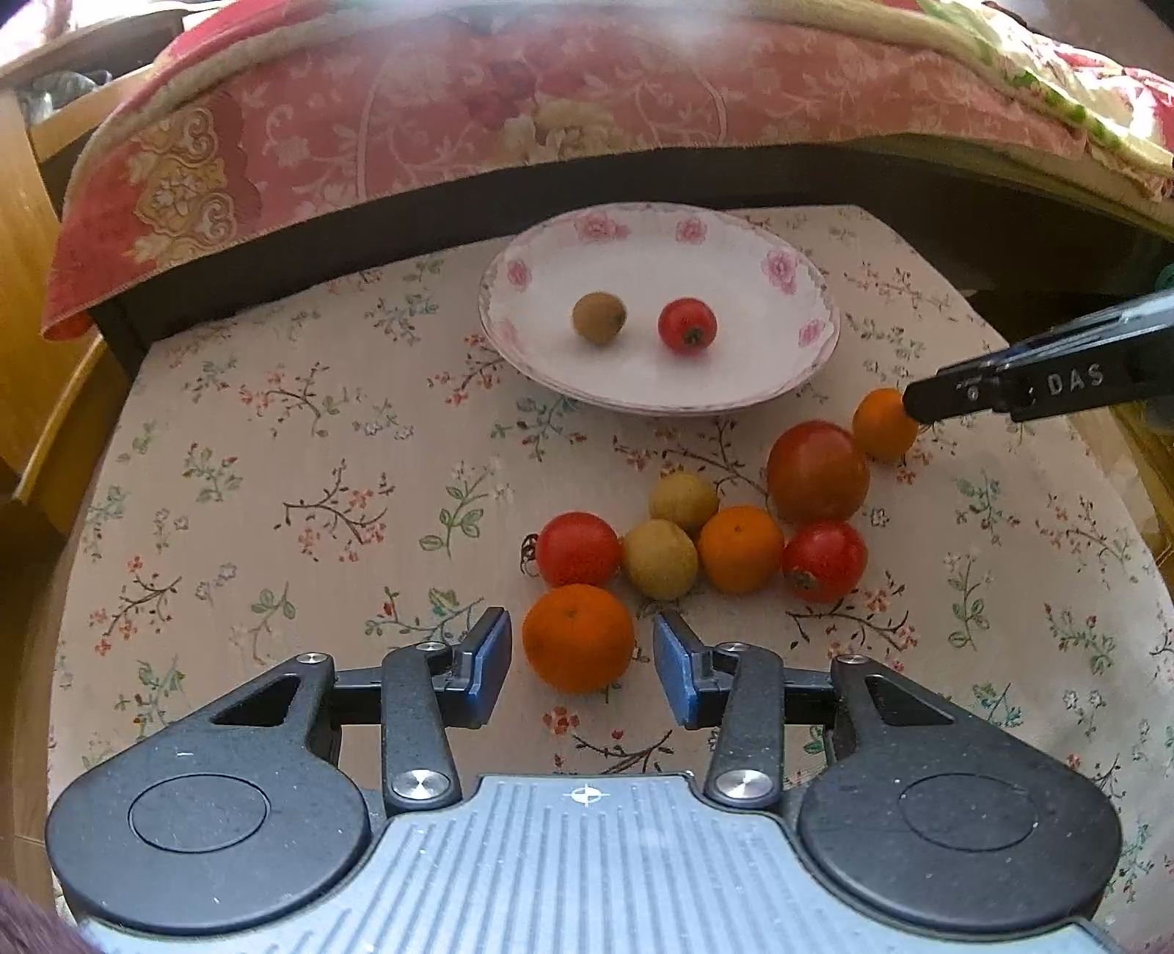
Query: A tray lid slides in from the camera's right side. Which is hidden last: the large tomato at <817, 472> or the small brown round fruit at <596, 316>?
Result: the small brown round fruit
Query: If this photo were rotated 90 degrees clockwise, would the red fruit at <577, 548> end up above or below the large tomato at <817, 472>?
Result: above
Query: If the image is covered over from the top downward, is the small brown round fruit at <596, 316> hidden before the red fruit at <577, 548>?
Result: yes
